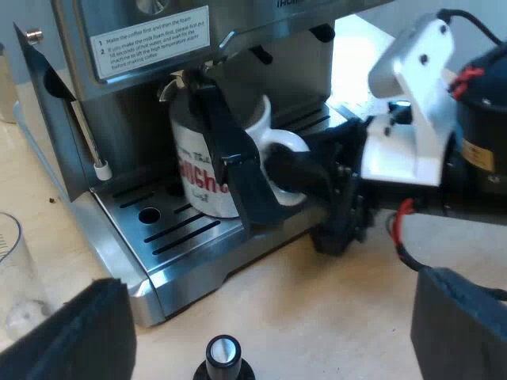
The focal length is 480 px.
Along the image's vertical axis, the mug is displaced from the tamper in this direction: up.
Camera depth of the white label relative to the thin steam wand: closer.
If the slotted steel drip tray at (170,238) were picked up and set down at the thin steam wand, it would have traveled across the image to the left.
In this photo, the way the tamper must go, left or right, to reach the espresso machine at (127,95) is left.
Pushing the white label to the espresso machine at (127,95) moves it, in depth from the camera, farther
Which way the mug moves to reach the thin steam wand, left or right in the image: left.
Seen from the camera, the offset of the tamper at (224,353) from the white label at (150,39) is 0.034 metres right, 0.192 metres down and 0.076 metres forward.
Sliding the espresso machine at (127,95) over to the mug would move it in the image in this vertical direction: down.
